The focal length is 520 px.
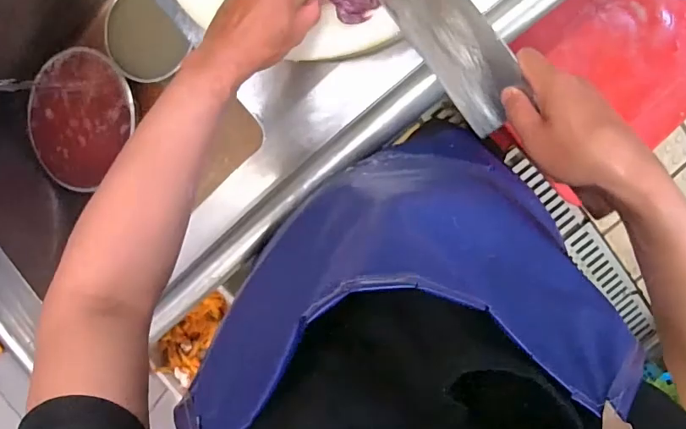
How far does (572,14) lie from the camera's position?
0.750m

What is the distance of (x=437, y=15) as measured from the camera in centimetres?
44.3

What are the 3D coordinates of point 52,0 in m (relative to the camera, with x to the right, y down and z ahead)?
(-0.552, -0.392, 0.809)

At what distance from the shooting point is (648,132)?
797mm

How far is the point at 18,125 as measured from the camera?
92.0 centimetres

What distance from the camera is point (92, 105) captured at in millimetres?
905

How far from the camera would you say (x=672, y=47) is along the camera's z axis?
0.737 meters

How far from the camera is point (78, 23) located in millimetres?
897

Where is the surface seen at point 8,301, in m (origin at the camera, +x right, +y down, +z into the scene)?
(-0.597, 0.157, 0.783)

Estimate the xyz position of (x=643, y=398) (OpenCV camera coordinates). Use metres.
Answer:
(0.166, 0.105, 0.244)

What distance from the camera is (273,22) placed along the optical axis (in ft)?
1.441

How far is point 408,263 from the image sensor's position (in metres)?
0.249
